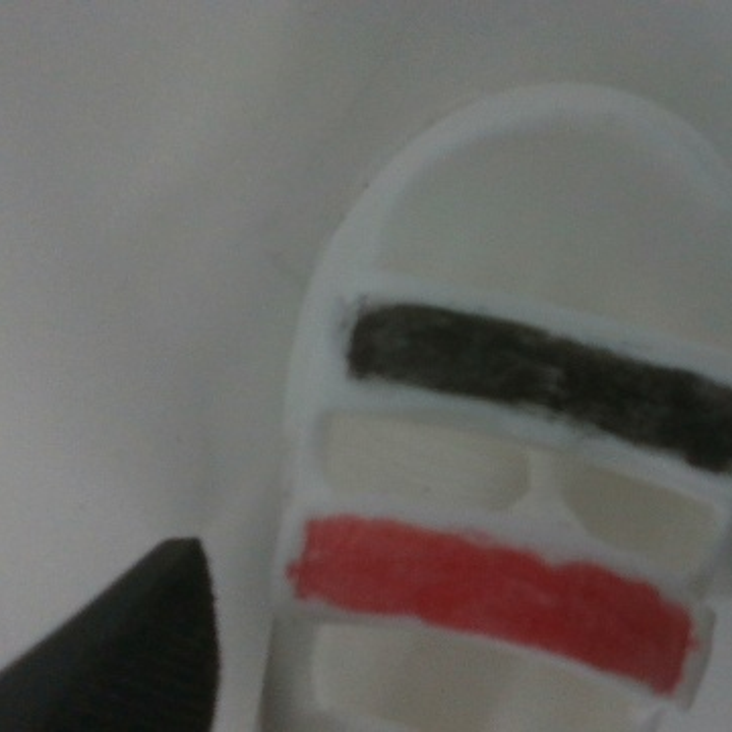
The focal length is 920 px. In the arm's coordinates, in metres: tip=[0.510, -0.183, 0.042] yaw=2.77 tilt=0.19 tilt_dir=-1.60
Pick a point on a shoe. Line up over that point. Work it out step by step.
Shoe: pixel (535, 430)
Going straight down, the gripper lands at: (483, 606)
Error right in the picture: about 0.007 m
Error up in the picture: about 0.029 m
Picture right, in the arm's axes = (cos(yaw), sin(yaw)) = (cos(2.77), sin(2.77)) = (-0.932, 0.363)
Picture up, in the arm's axes = (-sin(yaw), cos(yaw)) = (-0.363, -0.932)
Move = error right * picture right + error up * picture up = 0.007 * (-0.932, 0.363) + 0.029 * (-0.363, -0.932) = (-0.017, -0.024) m
New position = tip + move = (0.510, -0.183) + (-0.017, -0.024) = (0.493, -0.207) m
Distance to move = sqrt((-0.017)^2 + (-0.024)^2) = 0.029 m
Already lined up (within 0.02 m)? 0.029 >= 0.02, so no
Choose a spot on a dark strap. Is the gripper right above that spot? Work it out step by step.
Dark strap: pixel (554, 381)
Going straight down, the gripper lands at: (483, 606)
Error right in the picture: about 0.008 m
Error up in the picture: about 0.034 m
Picture right, in the arm's axes = (cos(yaw), sin(yaw)) = (cos(2.77), sin(2.77)) = (-0.932, 0.363)
Picture up, in the arm's axes = (-sin(yaw), cos(yaw)) = (-0.363, -0.932)
Move = error right * picture right + error up * picture up = 0.008 * (-0.932, 0.363) + 0.034 * (-0.363, -0.932) = (-0.020, -0.029) m
New position = tip + move = (0.510, -0.183) + (-0.020, -0.029) = (0.490, -0.212) m
Distance to move = sqrt((-0.020)^2 + (-0.029)^2) = 0.035 m
Lined up (within 0.02 m)? 0.035 >= 0.02, so no
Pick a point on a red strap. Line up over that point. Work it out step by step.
Red strap: pixel (495, 596)
Going straight down, the gripper lands at: (483, 606)
Error right in the picture: about 0.002 m
Error up in the picture: about 0.016 m
Picture right, in the arm's axes = (cos(yaw), sin(yaw)) = (cos(2.77), sin(2.77)) = (-0.932, 0.363)
Picture up, in the arm's axes = (-sin(yaw), cos(yaw)) = (-0.363, -0.932)
Move = error right * picture right + error up * picture up = 0.002 * (-0.932, 0.363) + 0.016 * (-0.363, -0.932) = (-0.008, -0.014) m
New position = tip + move = (0.510, -0.183) + (-0.008, -0.014) = (0.502, -0.197) m
Distance to move = sqrt((-0.008)^2 + (-0.014)^2) = 0.016 m
Already lined up (within 0.02 m)? 0.016 < 0.02, so yes
